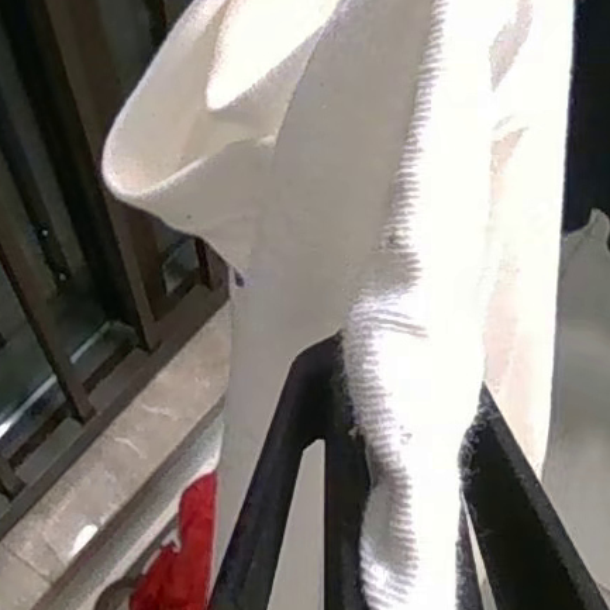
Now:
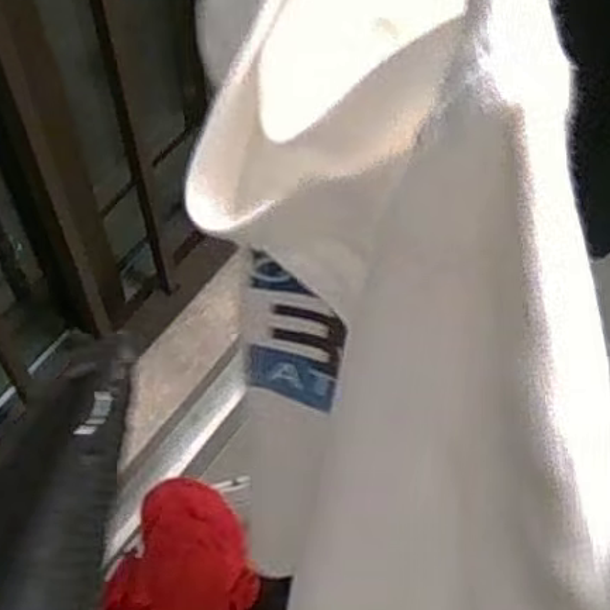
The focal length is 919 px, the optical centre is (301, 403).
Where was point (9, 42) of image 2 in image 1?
[61, 26]
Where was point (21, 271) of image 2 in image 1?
[61, 257]
